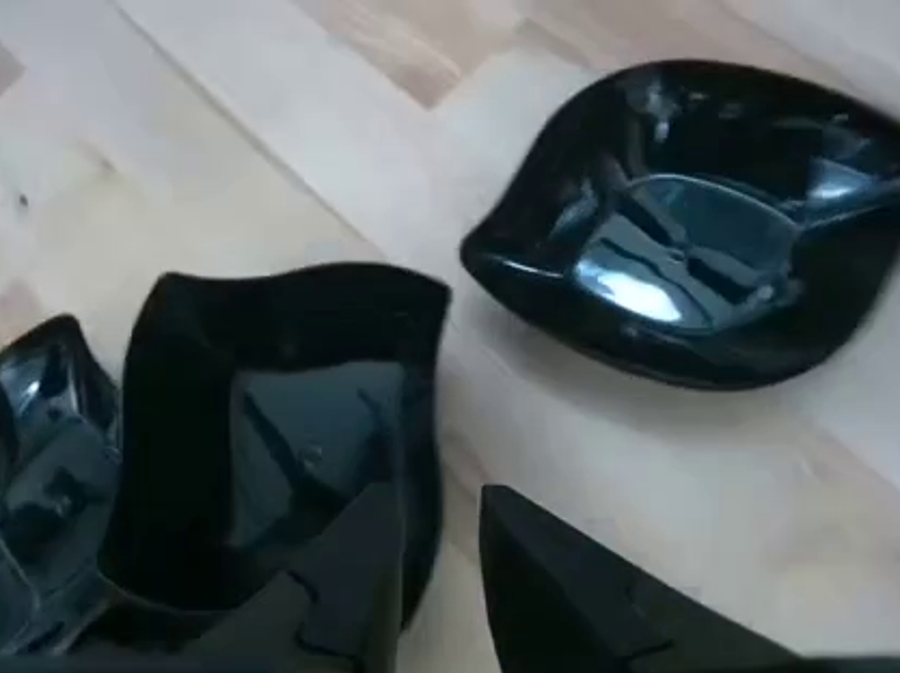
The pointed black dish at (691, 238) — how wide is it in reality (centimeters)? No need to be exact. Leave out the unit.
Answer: 9
